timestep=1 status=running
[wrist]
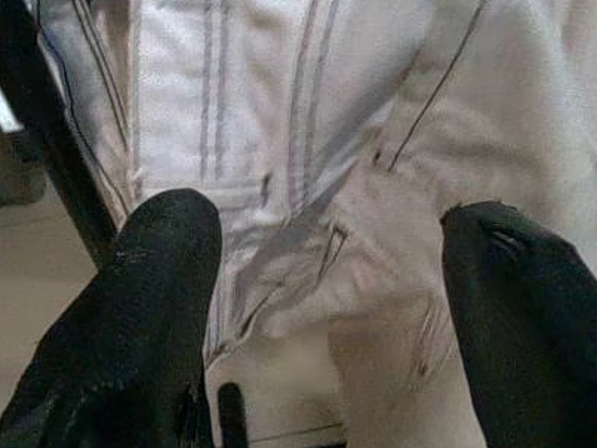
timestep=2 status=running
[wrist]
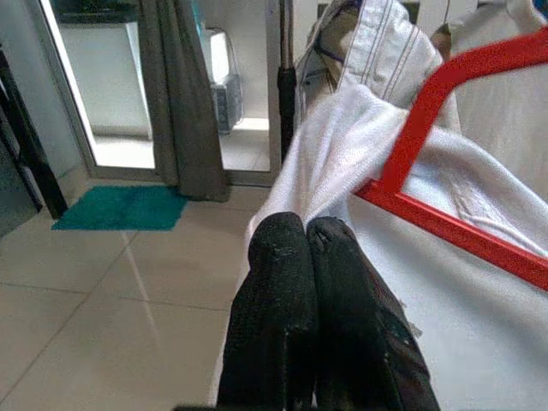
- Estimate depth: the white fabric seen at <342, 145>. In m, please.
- Roughly 0.111 m
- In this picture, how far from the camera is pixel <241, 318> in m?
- Roughly 0.064 m
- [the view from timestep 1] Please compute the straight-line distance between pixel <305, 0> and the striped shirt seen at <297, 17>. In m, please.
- Roughly 0.006 m
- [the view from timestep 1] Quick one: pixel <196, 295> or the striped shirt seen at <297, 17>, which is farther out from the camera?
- The striped shirt seen at <297, 17>
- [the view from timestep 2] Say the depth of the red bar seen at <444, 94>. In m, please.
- Roughly 0.094 m
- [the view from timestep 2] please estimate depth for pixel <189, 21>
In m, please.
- Roughly 1.183 m
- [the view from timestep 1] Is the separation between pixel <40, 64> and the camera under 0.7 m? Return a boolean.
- True
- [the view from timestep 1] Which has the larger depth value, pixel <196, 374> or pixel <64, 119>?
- Pixel <64, 119>
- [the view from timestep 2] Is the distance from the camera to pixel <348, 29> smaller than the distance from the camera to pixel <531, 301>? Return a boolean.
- False
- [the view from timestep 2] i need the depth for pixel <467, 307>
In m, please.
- Roughly 0.113 m
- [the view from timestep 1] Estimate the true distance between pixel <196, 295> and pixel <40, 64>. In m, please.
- Roughly 0.259 m
